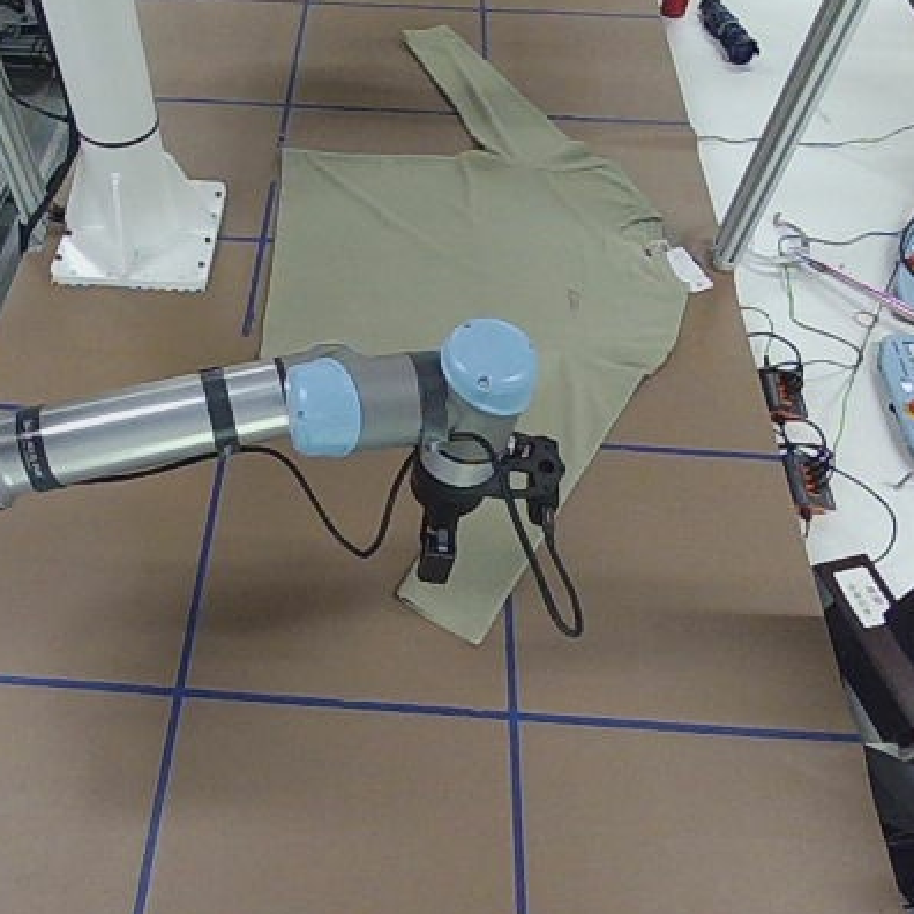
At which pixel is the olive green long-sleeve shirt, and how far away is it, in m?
(534, 227), 1.500 m
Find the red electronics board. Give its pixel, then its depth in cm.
(781, 386), 137.6 cm
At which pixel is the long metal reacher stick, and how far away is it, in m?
(795, 243), 1.625 m
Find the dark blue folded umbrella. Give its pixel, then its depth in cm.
(718, 19), 204.2 cm
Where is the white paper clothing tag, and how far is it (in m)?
(684, 264), 1.436 m
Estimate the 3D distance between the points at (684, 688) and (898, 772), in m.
0.28
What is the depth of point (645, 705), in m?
1.01
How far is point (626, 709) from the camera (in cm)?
100.8
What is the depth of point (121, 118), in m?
1.24
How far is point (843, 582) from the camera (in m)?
1.14
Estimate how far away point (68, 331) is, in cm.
135.2
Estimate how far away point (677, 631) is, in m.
1.06
